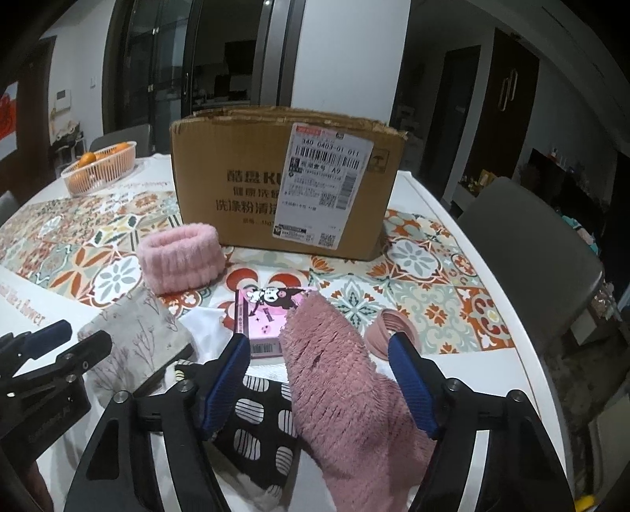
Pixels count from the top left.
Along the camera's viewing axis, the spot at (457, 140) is 210.7cm out.
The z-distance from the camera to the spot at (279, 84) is 109.8cm.
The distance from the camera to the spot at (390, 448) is 10.8cm.
